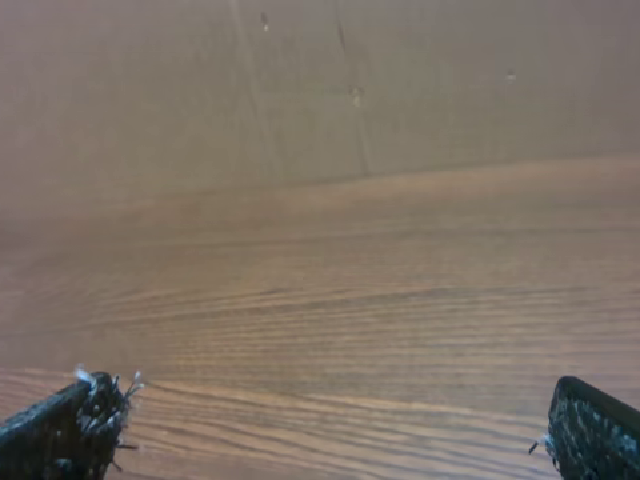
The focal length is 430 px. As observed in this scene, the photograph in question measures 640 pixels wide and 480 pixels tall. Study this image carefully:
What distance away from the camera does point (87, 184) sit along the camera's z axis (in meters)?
0.811

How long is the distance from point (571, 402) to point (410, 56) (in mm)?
509

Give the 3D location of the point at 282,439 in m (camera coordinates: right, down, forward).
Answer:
(-0.025, 0.131, 0.285)

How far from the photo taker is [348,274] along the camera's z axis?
0.426 meters

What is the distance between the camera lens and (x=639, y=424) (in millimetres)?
68

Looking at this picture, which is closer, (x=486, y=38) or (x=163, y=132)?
(x=486, y=38)

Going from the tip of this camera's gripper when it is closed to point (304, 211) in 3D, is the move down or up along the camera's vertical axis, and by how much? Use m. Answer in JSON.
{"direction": "up", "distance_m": 0.072}

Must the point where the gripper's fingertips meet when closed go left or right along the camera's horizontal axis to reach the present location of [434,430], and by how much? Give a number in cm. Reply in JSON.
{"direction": "right", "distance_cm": 6.5}

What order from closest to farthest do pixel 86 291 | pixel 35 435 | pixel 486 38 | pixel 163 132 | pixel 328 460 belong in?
pixel 35 435
pixel 328 460
pixel 486 38
pixel 86 291
pixel 163 132

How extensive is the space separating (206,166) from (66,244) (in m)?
0.244

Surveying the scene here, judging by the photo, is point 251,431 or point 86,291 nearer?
point 251,431

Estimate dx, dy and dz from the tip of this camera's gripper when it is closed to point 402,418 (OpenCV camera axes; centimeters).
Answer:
(4.8, 8.0, 18.0)

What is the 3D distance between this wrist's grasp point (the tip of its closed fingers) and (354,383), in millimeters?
225

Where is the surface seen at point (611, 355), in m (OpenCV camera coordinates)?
(0.191, 0.076, 0.272)

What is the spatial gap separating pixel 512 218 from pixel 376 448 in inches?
11.15

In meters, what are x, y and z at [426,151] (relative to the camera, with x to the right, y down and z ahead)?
(0.143, -0.120, 0.576)

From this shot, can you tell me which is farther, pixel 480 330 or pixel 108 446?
pixel 480 330

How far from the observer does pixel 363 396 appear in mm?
297

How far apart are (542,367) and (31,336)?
49.5 cm

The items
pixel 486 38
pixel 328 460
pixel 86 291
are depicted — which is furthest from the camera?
pixel 86 291

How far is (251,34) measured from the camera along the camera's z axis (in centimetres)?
56.9

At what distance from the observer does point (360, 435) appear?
0.272 m

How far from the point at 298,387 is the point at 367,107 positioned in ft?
1.270

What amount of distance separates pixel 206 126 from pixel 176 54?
0.105 meters

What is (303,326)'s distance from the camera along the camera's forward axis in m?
0.377

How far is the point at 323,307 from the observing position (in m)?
0.392

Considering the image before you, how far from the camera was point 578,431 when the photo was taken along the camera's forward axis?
82 millimetres
